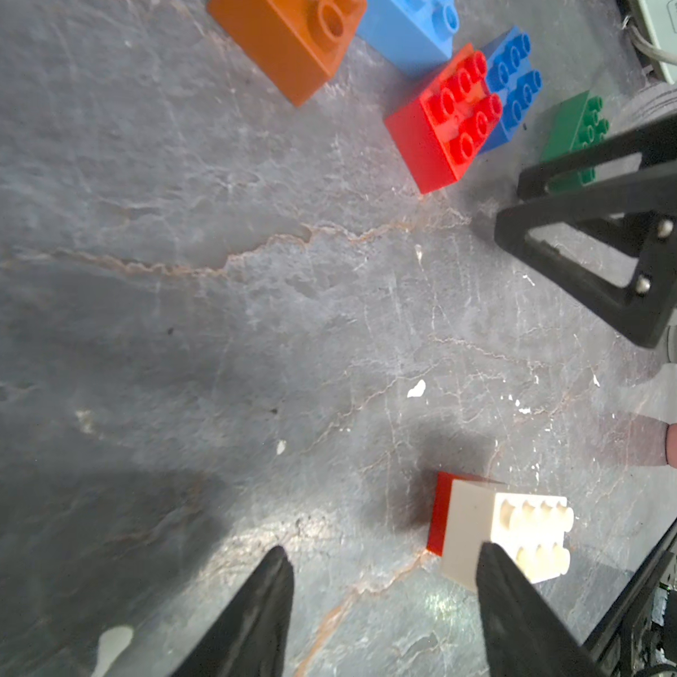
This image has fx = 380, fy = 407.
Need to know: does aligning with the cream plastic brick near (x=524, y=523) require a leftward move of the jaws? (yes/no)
no
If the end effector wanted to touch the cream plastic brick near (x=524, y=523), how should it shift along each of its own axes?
right by 2.1in; down by 1.2in; forward by 1.3in
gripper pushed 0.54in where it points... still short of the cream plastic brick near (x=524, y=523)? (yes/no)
yes
